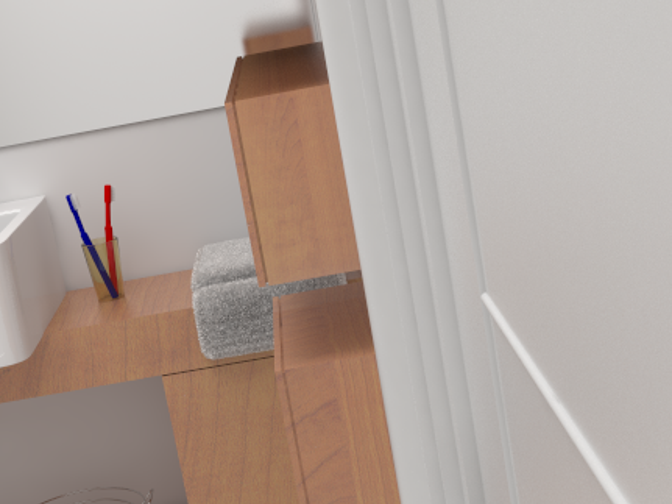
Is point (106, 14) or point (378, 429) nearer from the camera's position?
point (378, 429)

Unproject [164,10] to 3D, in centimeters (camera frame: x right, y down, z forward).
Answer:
(-36, -50, 287)

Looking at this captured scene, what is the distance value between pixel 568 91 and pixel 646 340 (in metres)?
0.08

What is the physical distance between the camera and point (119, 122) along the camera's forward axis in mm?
2908

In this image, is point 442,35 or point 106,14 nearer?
point 442,35

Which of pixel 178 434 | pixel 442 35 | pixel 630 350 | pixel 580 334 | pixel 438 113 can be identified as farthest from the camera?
pixel 178 434

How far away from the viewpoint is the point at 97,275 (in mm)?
2800

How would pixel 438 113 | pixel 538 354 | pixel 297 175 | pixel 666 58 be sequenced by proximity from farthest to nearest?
pixel 297 175, pixel 438 113, pixel 538 354, pixel 666 58

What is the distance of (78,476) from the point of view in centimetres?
308

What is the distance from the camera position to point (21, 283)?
8.28 feet

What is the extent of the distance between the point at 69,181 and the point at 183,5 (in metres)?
0.45

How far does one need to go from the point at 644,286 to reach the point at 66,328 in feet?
7.78

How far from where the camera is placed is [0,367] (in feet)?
8.67

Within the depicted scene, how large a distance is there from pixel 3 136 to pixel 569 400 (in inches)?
100.0

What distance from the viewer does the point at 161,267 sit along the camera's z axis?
2986mm

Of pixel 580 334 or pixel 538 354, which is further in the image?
pixel 538 354

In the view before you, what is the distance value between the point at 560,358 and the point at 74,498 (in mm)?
2711

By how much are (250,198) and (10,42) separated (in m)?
1.27

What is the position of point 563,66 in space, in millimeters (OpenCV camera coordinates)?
(67, -55, 414)

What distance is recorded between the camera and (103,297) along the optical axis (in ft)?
9.23

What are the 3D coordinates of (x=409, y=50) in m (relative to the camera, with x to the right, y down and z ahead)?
(0.04, -0.12, 0.82)

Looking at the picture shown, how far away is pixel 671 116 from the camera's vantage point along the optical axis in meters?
0.31

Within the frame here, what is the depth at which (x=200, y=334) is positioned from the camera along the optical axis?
2.62m
